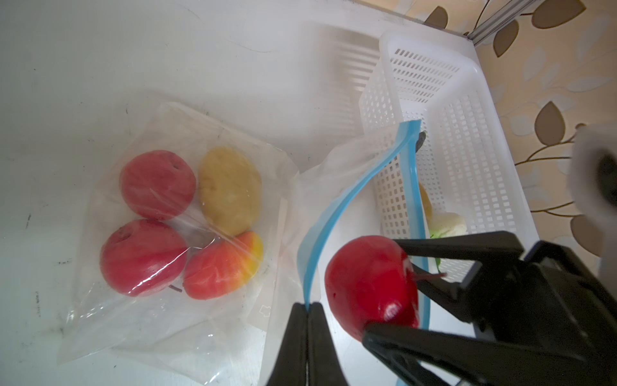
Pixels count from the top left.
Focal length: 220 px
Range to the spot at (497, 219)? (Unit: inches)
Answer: 15.1 inches.
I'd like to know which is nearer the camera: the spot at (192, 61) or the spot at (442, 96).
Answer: The spot at (192, 61).
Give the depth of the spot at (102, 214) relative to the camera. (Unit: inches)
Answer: 8.3 inches.
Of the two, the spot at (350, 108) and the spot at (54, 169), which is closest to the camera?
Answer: The spot at (54, 169).
